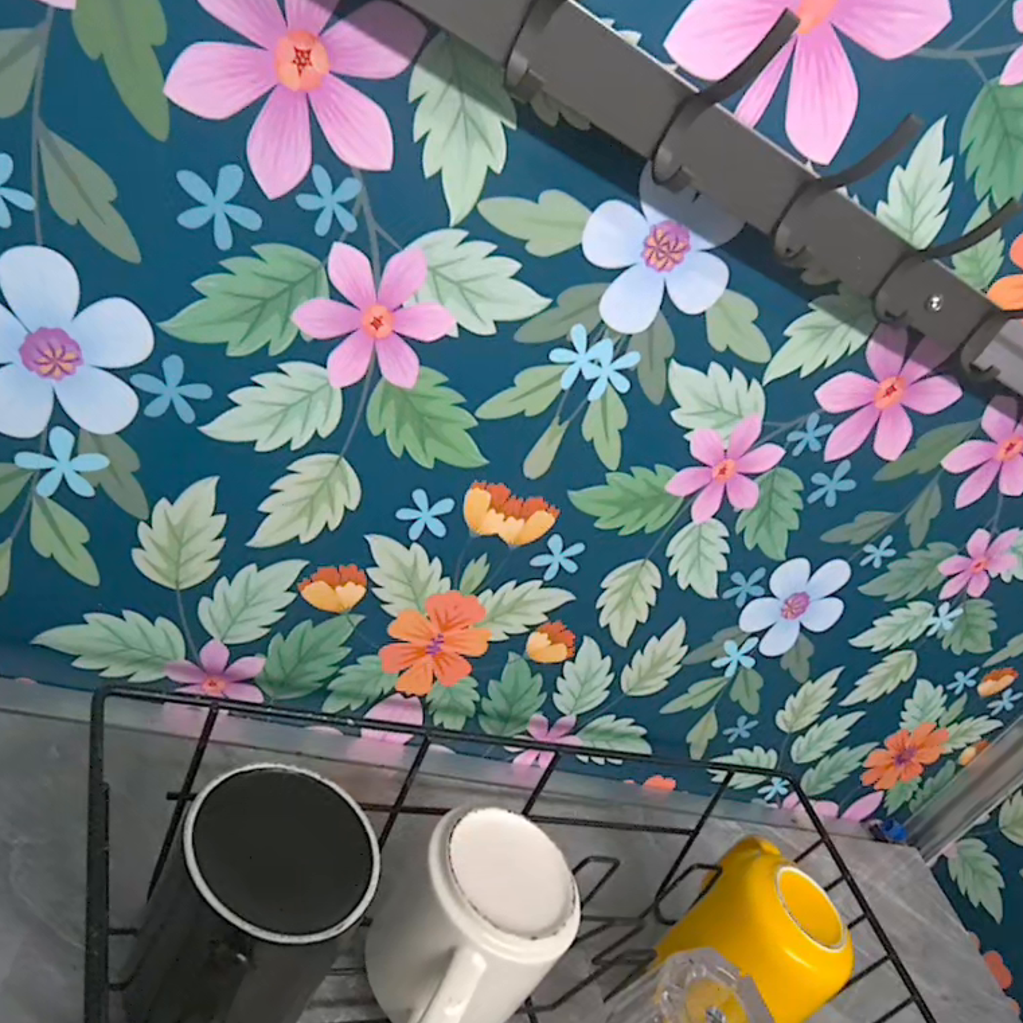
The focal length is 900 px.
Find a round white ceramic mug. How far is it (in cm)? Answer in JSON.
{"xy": [473, 929], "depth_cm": 40.0}
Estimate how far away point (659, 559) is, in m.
0.606
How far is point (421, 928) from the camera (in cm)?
41.2
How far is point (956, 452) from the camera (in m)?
0.615
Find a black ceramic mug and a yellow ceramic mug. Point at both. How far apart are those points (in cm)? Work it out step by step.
Black ceramic mug: at (266, 883), depth: about 34.5 cm
Yellow ceramic mug: at (769, 917), depth: about 48.2 cm
Gap in the image plane: about 23.4 cm
Depth gap = 48.2 - 34.5 = 13.7 cm
Total distance = sqrt(gap in the image plane^2 + depth gap^2) = sqrt(23.4^2 + 13.7^2) = 27.1 cm
